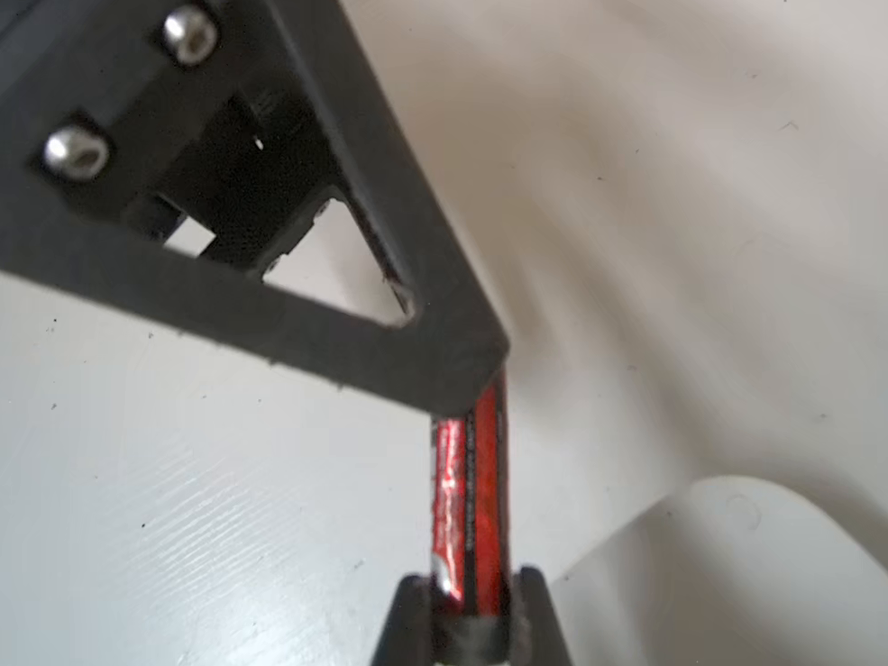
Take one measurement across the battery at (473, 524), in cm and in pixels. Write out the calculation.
Physical size ≈ 1.2 cm
Opposite edges: (432, 526), (509, 524)
Apparent size = √((509 − 432)² + (526 − 524)²) = 77 px
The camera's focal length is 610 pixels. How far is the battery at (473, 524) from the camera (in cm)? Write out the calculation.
Distance from the camera = focal length × physical size ÷ apparent size = 610 × 1.2 ÷ 77 = 9.5 cm
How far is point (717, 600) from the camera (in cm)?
12.3
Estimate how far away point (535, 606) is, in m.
0.08
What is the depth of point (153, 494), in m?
0.21
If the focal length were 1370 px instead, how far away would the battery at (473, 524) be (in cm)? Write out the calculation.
Distance from the camera = focal length × physical size ÷ apparent size = 1370 × 1.2 ÷ 77 = 21.4 cm
